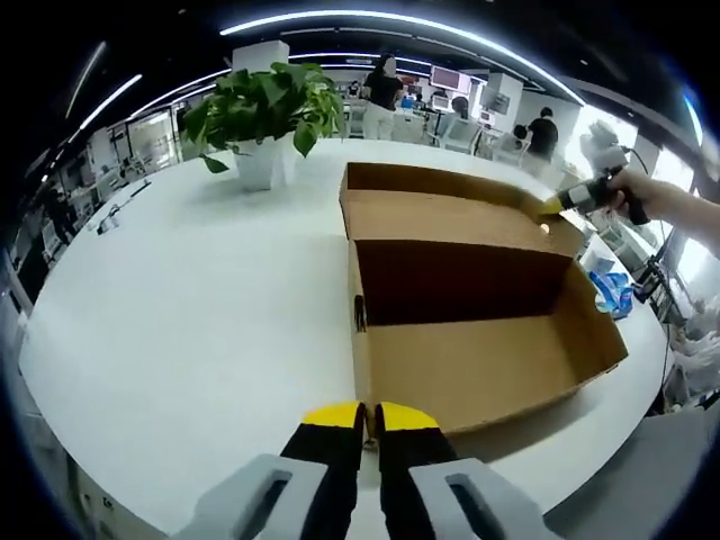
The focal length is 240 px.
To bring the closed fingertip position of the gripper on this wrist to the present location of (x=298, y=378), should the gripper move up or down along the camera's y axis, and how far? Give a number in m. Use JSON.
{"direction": "down", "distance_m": 0.028}

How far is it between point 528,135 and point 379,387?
3.404m

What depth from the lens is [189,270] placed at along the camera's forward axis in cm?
27.8

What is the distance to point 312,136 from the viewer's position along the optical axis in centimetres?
34.8

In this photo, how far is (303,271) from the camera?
294 mm

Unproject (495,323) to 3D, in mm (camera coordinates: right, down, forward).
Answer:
(145, 36, 249)

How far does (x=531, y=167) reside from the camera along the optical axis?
7.862 feet

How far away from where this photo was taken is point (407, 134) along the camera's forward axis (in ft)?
7.878

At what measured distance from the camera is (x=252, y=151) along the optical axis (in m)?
0.367

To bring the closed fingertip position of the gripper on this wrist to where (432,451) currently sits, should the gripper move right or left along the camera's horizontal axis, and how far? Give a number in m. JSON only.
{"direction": "right", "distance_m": 0.023}

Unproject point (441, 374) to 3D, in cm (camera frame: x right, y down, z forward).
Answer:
(6.5, 7.6, 20.6)

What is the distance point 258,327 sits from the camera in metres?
0.232

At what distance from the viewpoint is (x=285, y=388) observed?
0.634 ft

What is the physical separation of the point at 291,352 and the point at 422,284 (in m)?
0.144

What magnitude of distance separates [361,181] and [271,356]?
0.791 feet

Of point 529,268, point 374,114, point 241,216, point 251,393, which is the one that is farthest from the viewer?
point 374,114

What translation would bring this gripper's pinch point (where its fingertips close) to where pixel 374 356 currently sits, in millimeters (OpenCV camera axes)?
(5, 8, 91)

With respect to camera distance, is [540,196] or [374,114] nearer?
[540,196]

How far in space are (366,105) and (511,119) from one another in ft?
13.370

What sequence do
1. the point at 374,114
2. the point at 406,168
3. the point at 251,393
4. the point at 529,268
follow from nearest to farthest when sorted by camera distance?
the point at 251,393 → the point at 529,268 → the point at 406,168 → the point at 374,114

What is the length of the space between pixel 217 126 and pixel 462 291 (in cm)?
47.0

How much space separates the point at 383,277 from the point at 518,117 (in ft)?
20.615

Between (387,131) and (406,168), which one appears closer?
(406,168)

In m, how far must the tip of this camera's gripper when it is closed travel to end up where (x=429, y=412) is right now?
0.092

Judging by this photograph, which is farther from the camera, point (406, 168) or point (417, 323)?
point (406, 168)

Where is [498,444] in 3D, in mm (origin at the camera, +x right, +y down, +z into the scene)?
(120, 144, 166)

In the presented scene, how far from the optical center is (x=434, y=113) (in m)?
2.418
